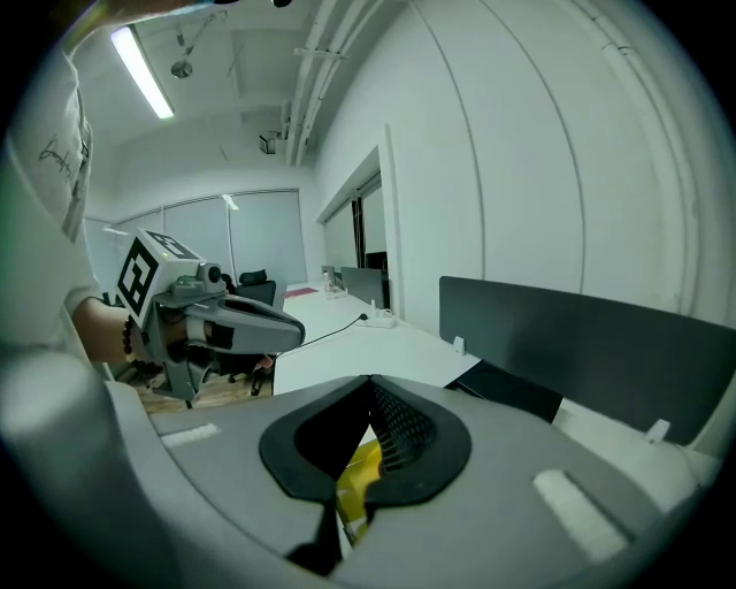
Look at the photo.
Next: pixel (316, 326) or pixel (330, 183), which is closer to the camera?
a) pixel (316, 326)
b) pixel (330, 183)
a) pixel (316, 326)
How far would I have to move to get from pixel (305, 163) to pixel (323, 243) in a straight line?
a) 2.4 ft
b) 9.8 ft
c) 4.8 ft
c) 4.8 ft
How far away does pixel (323, 243) sit from the point where this was shot?
a) 17.5 ft
b) 32.2 ft
c) 9.5 ft
c) 9.5 ft
How far back from the lens is pixel (461, 311)?
a) 0.8 ft
b) 0.4 ft
c) 1.6 ft
d) 0.2 ft
c) 1.6 ft
Which one is more in the foreground, pixel (343, 186) or pixel (305, 163)?
a) pixel (343, 186)
b) pixel (305, 163)
a) pixel (343, 186)
Next, the distance between pixel (286, 258) and pixel (330, 183).
a) 2.2 ft
b) 4.7 ft
b) 4.7 ft
Looking at this photo, what's the depth of pixel (286, 258)?
a) 14.8 ft
b) 24.7 ft
c) 8.8 ft
c) 8.8 ft
